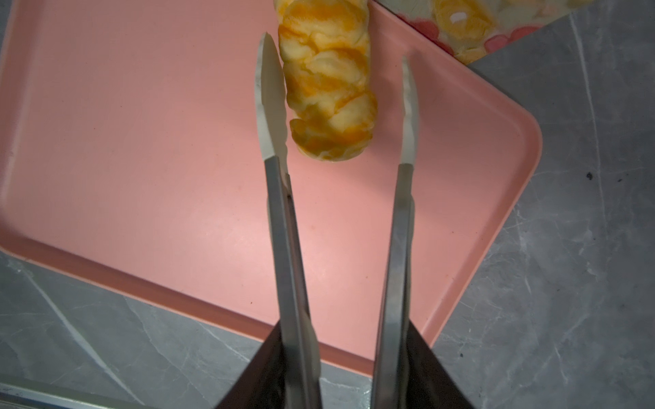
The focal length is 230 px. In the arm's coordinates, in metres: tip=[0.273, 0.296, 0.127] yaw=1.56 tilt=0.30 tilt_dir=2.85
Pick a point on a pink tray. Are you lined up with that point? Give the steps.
Pink tray: pixel (133, 183)
Spot straight below the gripper: (329, 233)
Offset right in the image ≈ -0.152 m
Offset up in the image ≈ 0.044 m
Image right, in the arm's axes = (cos(yaw), sin(yaw)) = (cos(1.56), sin(1.56)) = (0.011, 1.000)
Image up, in the arm's axes = (-sin(yaw), cos(yaw)) = (-1.000, 0.011)
Move = offset right × image right + offset up × image up = -0.152 × (0.011, 1.000) + 0.044 × (-1.000, 0.011) = (-0.046, -0.152) m
New position = tip + move = (0.273, 0.296) + (-0.046, -0.152) = (0.227, 0.144) m
Length of the move = √((-0.046)² + (-0.152)²) = 0.159 m
Lined up (within 0.02 m)? 0.159 ≥ 0.02, so no
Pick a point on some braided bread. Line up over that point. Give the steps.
Braided bread: pixel (324, 27)
Spot straight below the gripper: (329, 233)
Offset right in the image ≈ -0.003 m
Offset up in the image ≈ 0.133 m
Image right, in the arm's axes = (cos(yaw), sin(yaw)) = (cos(1.56), sin(1.56)) = (0.011, 1.000)
Image up, in the arm's axes = (-sin(yaw), cos(yaw)) = (-1.000, 0.011)
Move = offset right × image right + offset up × image up = -0.003 × (0.011, 1.000) + 0.133 × (-1.000, 0.011) = (-0.133, -0.002) m
New position = tip + move = (0.273, 0.296) + (-0.133, -0.002) = (0.140, 0.294) m
Length of the move = √((-0.133)² + (-0.002)²) = 0.133 m
Lined up before moving (within 0.02 m)? 0.133 ≥ 0.02, so no
